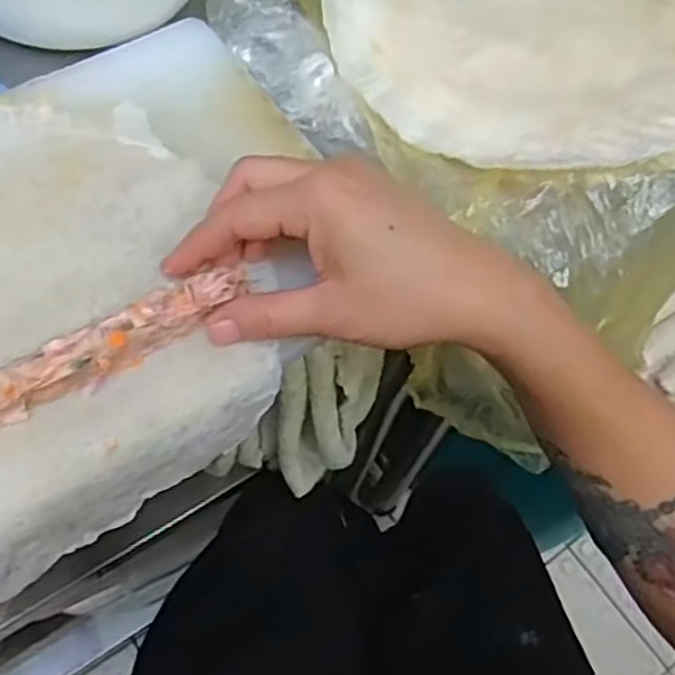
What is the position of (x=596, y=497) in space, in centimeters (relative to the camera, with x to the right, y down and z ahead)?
(11.1, 6.8, 33.9)

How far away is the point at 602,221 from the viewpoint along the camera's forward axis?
38.6 cm

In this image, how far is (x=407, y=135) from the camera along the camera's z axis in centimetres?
39.5

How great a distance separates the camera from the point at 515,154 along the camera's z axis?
382mm

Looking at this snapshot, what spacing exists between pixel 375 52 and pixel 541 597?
44.4 centimetres

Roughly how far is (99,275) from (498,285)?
176 millimetres

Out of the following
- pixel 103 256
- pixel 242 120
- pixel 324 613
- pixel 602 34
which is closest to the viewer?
pixel 103 256

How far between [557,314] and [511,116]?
144 mm

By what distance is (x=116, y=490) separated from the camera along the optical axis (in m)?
0.313

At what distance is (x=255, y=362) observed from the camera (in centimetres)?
32.5

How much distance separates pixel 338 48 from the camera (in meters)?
0.404

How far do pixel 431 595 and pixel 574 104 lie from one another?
0.390 m

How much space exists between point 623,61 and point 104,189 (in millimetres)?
296

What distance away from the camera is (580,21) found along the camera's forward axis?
44.6 centimetres

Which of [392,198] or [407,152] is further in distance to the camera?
[407,152]

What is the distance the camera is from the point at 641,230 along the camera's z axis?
39.2 cm

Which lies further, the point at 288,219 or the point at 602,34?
the point at 602,34

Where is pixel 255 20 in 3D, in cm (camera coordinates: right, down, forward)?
(-4.7, -18.3, 42.3)

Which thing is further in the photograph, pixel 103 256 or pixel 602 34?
pixel 602 34

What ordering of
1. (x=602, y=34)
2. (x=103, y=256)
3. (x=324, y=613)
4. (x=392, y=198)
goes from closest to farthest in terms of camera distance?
(x=392, y=198) → (x=103, y=256) → (x=602, y=34) → (x=324, y=613)

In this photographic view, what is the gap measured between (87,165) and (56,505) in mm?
168

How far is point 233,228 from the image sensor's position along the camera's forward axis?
314 mm

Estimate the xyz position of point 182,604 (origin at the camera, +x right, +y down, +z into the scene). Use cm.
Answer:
(-12.3, 21.0, 60.1)
